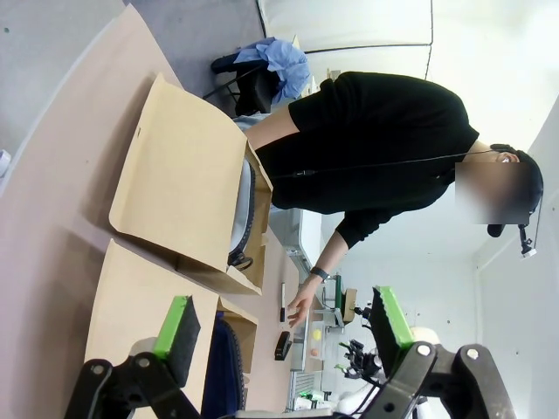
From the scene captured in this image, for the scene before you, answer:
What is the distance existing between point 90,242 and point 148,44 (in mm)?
289

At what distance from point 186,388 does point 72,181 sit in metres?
0.27

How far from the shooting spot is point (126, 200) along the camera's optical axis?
0.34m

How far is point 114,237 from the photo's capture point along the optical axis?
33.9cm

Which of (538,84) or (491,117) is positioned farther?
(491,117)

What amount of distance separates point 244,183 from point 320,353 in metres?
2.15

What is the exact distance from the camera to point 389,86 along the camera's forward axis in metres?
0.69

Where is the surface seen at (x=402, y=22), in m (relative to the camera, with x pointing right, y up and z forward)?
(1.307, 2.050, 2.767)

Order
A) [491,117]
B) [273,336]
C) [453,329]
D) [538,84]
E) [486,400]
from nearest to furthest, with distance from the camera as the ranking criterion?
1. [486,400]
2. [273,336]
3. [538,84]
4. [491,117]
5. [453,329]

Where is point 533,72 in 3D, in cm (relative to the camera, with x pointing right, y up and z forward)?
(279.6, 156.0, 241.5)

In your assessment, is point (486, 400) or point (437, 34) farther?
point (437, 34)

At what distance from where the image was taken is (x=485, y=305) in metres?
3.57

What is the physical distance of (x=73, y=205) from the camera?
0.916ft

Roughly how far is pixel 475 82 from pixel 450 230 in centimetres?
198.3

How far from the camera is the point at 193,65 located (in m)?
1.89

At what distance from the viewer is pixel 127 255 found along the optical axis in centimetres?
28.7

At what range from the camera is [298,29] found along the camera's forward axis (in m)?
3.24
